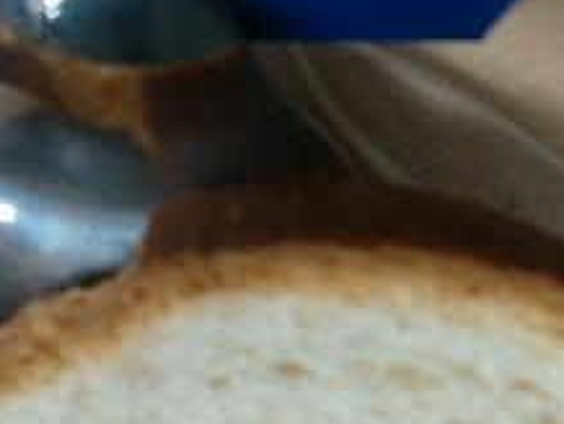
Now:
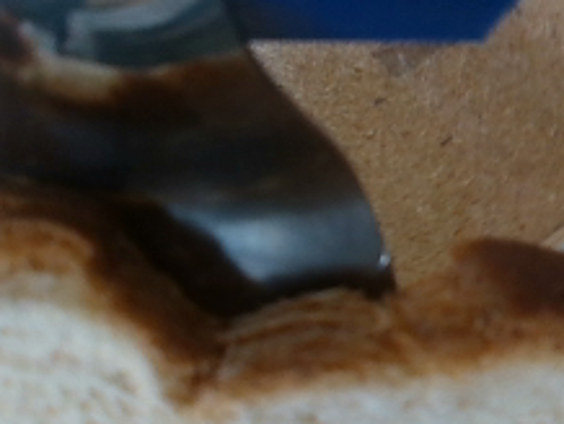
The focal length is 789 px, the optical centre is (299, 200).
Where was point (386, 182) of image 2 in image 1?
out of view
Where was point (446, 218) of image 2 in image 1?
out of view
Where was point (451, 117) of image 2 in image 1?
out of view
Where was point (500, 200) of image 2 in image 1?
out of view
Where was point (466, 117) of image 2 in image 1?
out of view
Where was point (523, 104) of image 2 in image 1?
out of view
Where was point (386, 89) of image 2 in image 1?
out of view
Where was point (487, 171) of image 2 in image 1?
out of view
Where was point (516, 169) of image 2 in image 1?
out of view
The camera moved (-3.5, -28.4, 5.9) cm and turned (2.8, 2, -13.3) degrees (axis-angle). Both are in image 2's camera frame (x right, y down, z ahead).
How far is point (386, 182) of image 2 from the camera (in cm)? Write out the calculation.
Same point in image 1: out of view, so can't triangulate
Depth ≈ 25.2 cm
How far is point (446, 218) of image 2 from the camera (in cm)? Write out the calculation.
Same point in image 1: out of view, so can't triangulate
Depth ≈ 25.5 cm
